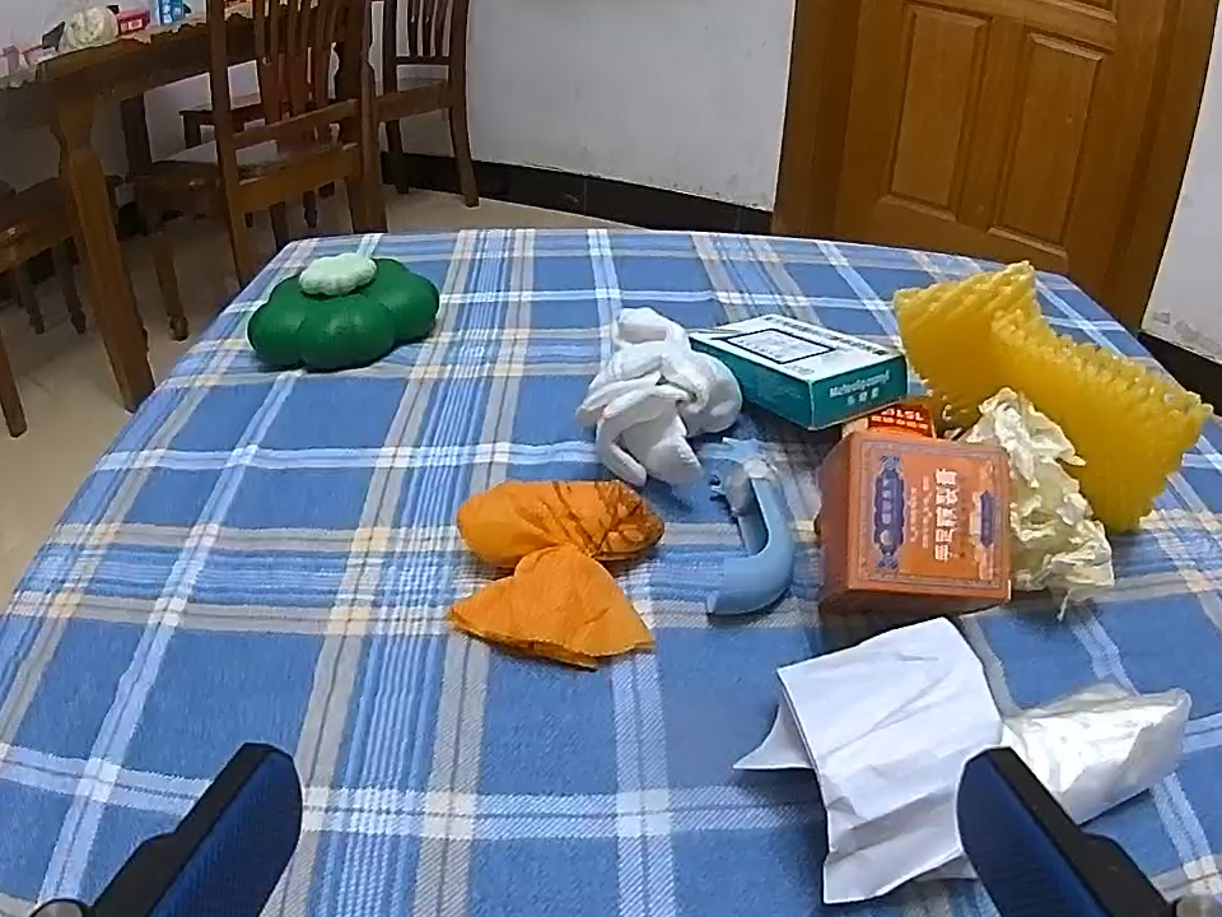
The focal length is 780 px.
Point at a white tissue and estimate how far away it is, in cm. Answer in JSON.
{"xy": [654, 392], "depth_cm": 26.1}
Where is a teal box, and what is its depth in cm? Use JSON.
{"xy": [810, 375], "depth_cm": 27.3}
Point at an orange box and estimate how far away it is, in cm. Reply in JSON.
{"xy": [909, 525], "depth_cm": 20.0}
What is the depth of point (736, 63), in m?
1.740
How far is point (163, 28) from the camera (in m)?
0.993
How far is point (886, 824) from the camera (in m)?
0.152
